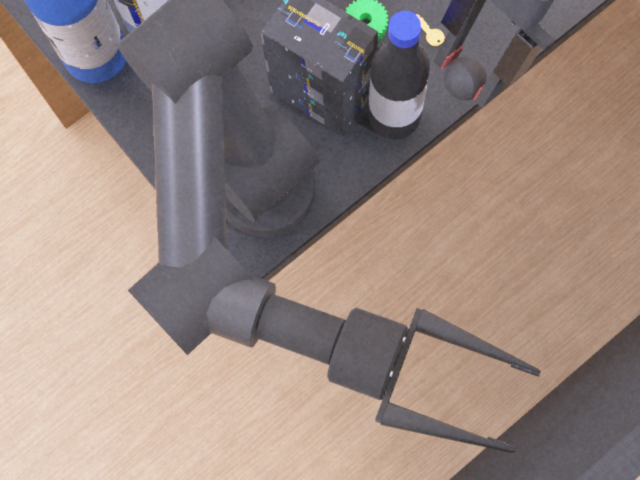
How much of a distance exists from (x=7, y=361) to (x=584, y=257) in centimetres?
113.7

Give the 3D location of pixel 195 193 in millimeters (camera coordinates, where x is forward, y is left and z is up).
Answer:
(987, 112, 42)

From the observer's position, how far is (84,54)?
119.3cm

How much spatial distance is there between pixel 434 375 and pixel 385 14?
986mm

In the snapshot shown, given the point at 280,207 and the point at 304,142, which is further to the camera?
the point at 280,207

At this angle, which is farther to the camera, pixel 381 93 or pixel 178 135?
pixel 381 93

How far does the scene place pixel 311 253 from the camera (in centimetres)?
215.7

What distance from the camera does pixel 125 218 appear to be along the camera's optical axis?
218.4 centimetres

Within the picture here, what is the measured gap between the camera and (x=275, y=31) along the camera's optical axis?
1.106 meters

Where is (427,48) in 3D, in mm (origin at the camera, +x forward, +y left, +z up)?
(1269, -124, 221)

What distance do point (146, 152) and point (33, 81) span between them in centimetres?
83.8

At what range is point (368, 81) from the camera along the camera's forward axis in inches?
47.15

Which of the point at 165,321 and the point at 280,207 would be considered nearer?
the point at 165,321

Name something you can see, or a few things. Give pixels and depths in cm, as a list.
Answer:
- ball [464, 78]: 105.5 cm
- bottle [398, 79]: 109.3 cm

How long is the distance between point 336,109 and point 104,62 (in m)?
0.270

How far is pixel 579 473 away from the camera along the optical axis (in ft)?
1.979

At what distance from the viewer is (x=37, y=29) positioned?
1.287 metres

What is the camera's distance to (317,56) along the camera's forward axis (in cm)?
109.8
